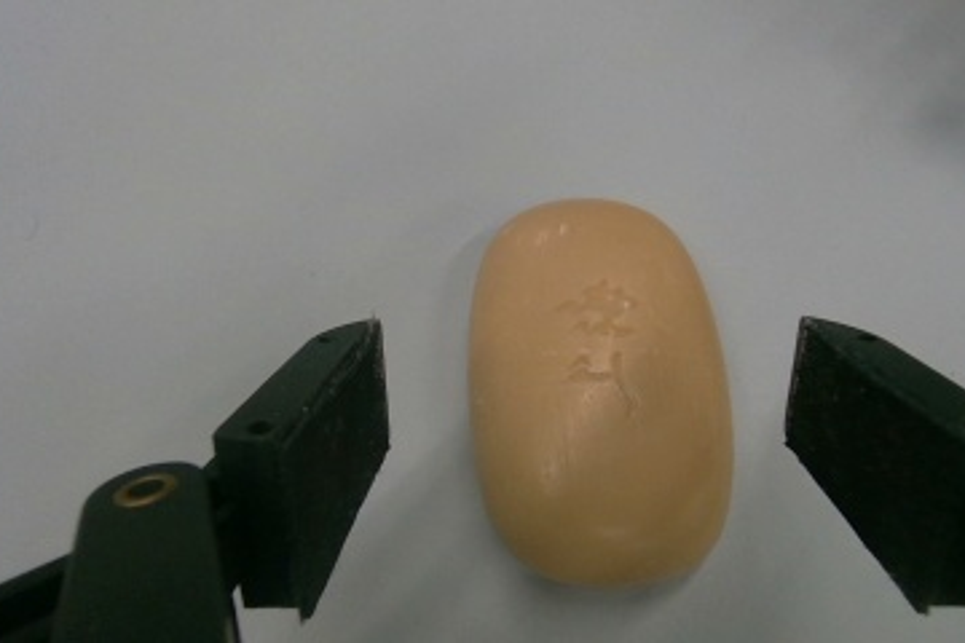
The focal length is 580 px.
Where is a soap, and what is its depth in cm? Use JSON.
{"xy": [599, 389], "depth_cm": 12.2}
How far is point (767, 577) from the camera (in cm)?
12.9
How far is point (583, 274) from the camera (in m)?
0.14
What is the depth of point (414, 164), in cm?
17.7
